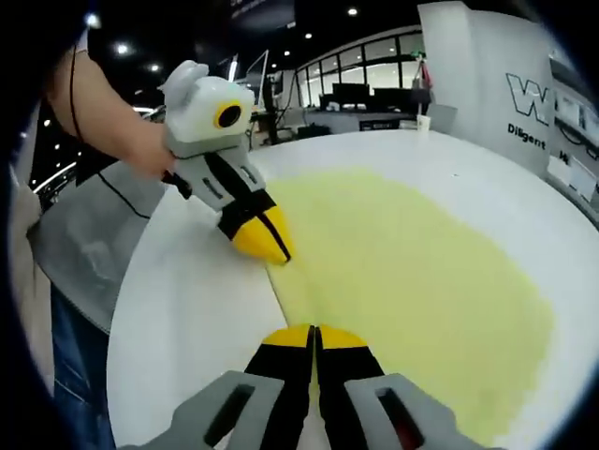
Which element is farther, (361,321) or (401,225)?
(401,225)

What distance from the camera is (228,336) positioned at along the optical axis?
122mm

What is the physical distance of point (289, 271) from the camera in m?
0.168

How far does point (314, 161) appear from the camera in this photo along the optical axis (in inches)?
15.80

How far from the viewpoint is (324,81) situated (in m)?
4.410

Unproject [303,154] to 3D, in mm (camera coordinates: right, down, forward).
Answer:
(-17, -202, 468)

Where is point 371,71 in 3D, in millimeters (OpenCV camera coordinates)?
(1293, -3479, 3017)

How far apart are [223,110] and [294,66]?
6981mm

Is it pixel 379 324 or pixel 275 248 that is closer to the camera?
pixel 379 324

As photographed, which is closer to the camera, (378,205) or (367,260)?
(367,260)

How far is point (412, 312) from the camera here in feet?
0.393

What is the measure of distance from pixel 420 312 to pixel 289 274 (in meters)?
0.109

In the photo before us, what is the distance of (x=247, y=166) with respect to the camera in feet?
0.610

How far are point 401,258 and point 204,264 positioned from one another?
7.62 inches

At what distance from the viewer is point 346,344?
0.271ft

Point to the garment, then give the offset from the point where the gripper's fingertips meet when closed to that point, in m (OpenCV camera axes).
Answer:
[412, 272], offset (0.073, -0.024, 0.020)

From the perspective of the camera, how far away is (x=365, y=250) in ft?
0.575

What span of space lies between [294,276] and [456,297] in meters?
0.136
